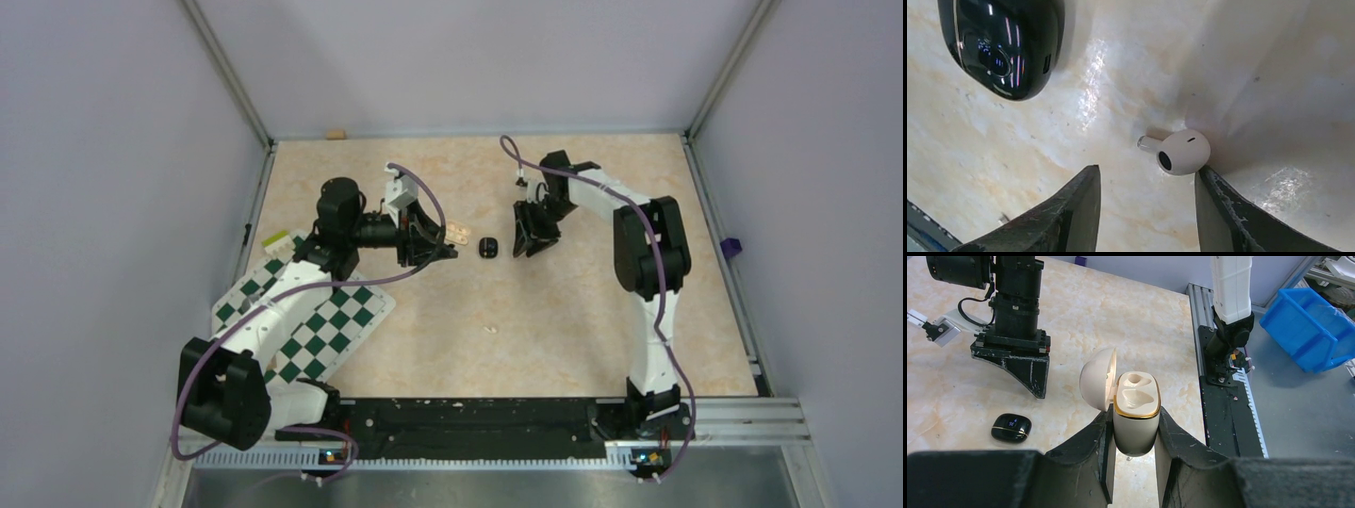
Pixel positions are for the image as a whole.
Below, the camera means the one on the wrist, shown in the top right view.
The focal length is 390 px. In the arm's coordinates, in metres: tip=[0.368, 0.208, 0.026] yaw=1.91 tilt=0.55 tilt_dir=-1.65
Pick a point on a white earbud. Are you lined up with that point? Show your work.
White earbud: pixel (1183, 151)
Spot straight below the gripper: (1161, 156)
Gap right in the image ~ 0.013 m
Gap up in the image ~ 0.015 m
Image right, in the arm's axes = (cos(yaw), sin(yaw)) = (cos(1.91), sin(1.91)) = (-0.333, 0.943)
Image up, in the arm's axes = (-sin(yaw), cos(yaw)) = (-0.943, -0.333)
Move = gap right * image right + gap up * image up = 0.013 * (-0.333, 0.943) + 0.015 * (-0.943, -0.333) = (-0.018, 0.007) m
Goal = tip + move = (0.368, 0.208) + (-0.018, 0.007) = (0.350, 0.215) m
Distance to move = sqrt((-0.018)**2 + 0.007**2) = 0.019 m
Lined up (within 0.02 m)? 0.019 < 0.02, so yes
